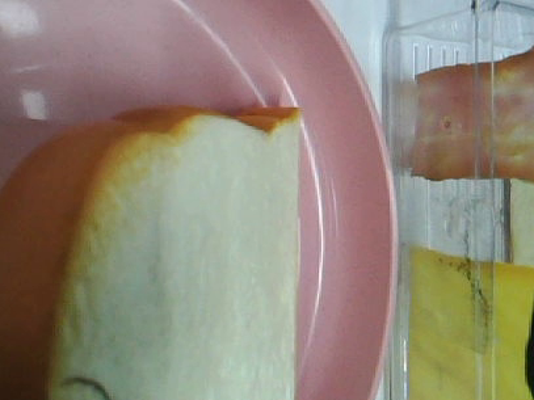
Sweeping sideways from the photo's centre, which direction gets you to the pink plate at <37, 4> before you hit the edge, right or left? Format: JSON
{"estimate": "left"}
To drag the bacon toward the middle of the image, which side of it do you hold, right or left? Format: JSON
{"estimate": "left"}
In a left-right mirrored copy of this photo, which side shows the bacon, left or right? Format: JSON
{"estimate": "left"}
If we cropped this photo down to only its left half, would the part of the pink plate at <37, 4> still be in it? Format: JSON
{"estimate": "yes"}
